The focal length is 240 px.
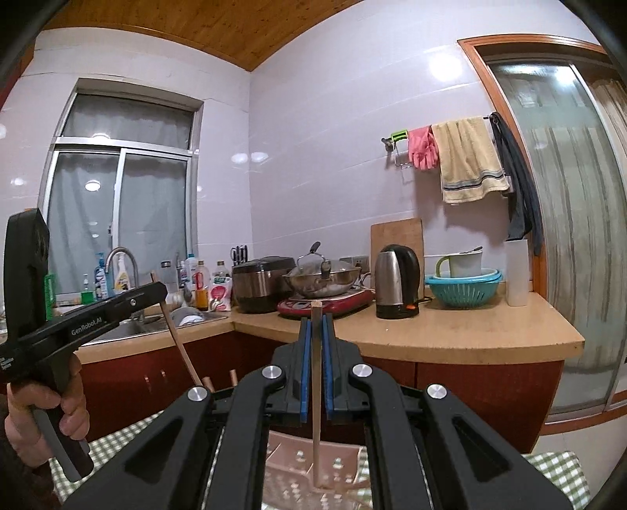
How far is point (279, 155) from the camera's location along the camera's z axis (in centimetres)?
153.1

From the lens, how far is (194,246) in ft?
4.685

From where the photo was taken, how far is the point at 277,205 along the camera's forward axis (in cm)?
155.9

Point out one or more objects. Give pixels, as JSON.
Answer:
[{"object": "green-and-white checked tablecloth", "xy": [557, 469]}]

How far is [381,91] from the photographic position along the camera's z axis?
1032mm

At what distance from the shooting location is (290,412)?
6.5cm

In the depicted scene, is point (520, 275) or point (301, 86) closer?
point (520, 275)

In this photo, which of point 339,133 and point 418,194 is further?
point 339,133

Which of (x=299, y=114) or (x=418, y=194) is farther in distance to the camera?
(x=299, y=114)

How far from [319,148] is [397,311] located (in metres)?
1.059

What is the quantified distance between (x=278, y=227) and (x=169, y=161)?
1.005 metres

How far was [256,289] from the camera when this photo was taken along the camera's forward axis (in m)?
1.032

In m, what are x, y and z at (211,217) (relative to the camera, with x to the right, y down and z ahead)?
(-0.700, -0.316, 1.491)

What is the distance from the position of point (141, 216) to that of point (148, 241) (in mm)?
179

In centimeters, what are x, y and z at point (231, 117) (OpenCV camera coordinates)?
(-68.9, -119.9, 161.8)

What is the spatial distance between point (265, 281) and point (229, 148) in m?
1.207

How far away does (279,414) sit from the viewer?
0.066 meters

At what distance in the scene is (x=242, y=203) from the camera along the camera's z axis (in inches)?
66.70
